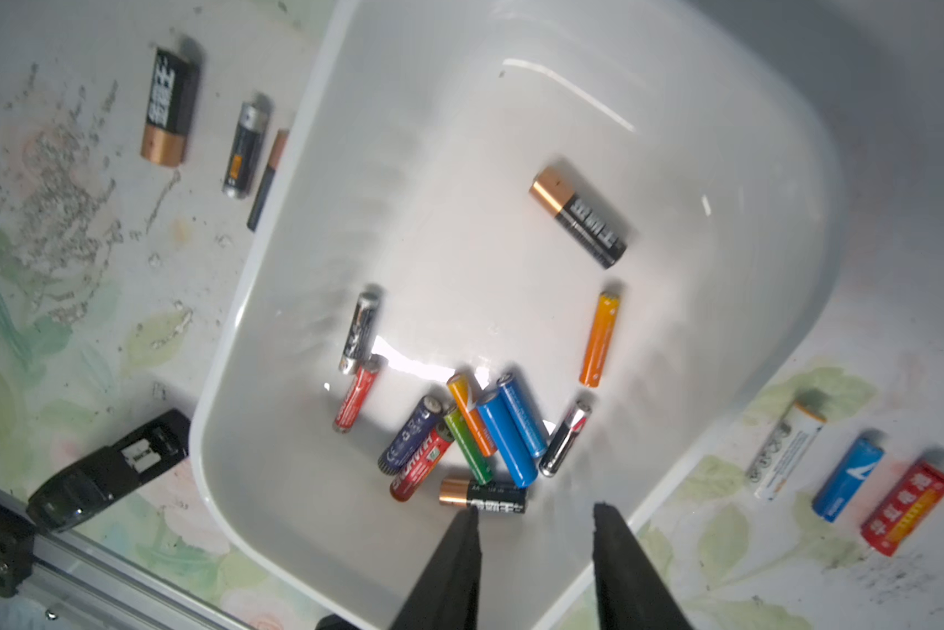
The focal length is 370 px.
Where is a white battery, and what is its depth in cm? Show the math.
Position in the image: (800, 426)
Endpoints: (754, 492), (809, 410)
Span in pixels = sqrt((809 - 754)^2 + (492 - 410)^2) = 99 px
Physical span ≈ 4.7 cm
Depth = focal length * physical span / span in pixels = 370 * 4.7 / 99 = 17.6 cm
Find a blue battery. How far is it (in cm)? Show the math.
Position in the image: (859, 462)
Endpoints: (821, 516), (872, 443)
Span in pixels = sqrt((872 - 821)^2 + (516 - 443)^2) = 89 px
Physical span ≈ 4.3 cm
Depth = focal length * physical span / span in pixels = 370 * 4.3 / 89 = 17.9 cm
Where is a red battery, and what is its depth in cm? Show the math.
Position in the image: (921, 488)
Endpoints: (871, 545), (937, 469)
Span in pixels = sqrt((937 - 871)^2 + (545 - 469)^2) = 101 px
Physical span ≈ 4.7 cm
Depth = focal length * physical span / span in pixels = 370 * 4.7 / 101 = 17.2 cm
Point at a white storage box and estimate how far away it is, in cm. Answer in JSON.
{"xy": [483, 73], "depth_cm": 16.7}
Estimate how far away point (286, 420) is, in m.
0.197
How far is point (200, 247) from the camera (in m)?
0.208
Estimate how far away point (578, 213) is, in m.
0.166
